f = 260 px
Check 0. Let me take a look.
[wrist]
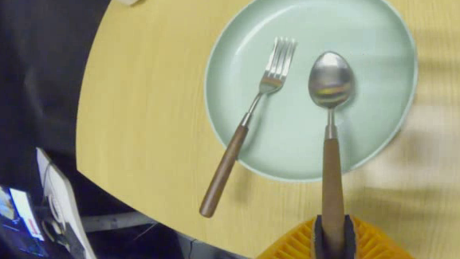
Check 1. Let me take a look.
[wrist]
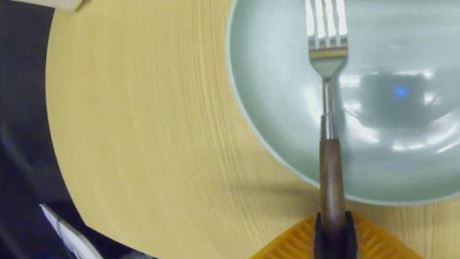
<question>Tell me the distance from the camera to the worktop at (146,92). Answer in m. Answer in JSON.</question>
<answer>{"result_m": 0.231}</answer>
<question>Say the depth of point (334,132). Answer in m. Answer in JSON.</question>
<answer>{"result_m": 0.126}</answer>
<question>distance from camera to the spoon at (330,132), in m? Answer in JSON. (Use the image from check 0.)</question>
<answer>{"result_m": 0.171}</answer>
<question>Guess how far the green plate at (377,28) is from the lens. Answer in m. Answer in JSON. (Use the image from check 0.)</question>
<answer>{"result_m": 0.179}</answer>
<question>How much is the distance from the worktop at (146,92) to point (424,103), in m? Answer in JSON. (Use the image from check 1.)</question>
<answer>{"result_m": 0.224}</answer>
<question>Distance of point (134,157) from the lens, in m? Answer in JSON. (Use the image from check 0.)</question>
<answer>{"result_m": 0.394}</answer>
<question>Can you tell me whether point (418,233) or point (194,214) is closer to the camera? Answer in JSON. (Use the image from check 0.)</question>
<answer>{"result": "point (418,233)"}</answer>
